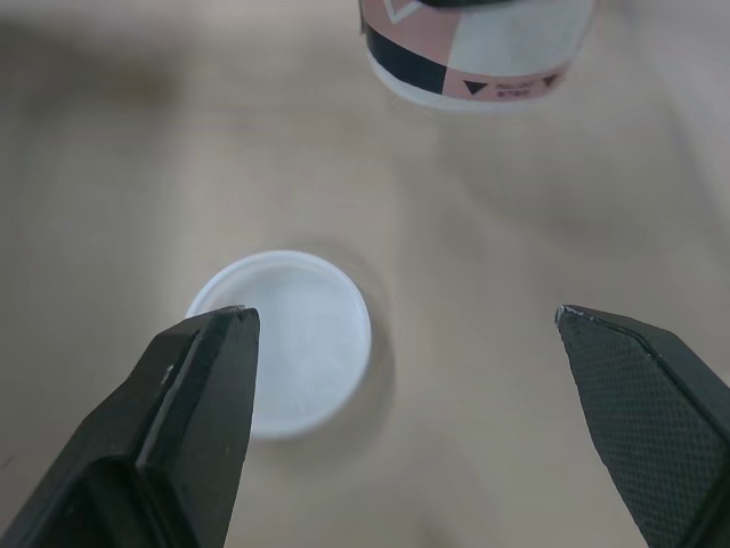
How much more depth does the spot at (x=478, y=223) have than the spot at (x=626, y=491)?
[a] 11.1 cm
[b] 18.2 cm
a
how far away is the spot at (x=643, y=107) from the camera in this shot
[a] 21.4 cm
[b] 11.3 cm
a
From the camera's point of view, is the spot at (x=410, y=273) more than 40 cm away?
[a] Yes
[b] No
b
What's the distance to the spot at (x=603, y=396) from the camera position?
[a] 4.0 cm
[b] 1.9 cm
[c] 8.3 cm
c
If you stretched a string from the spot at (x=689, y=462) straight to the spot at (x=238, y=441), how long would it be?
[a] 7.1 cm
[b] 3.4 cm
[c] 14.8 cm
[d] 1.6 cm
a
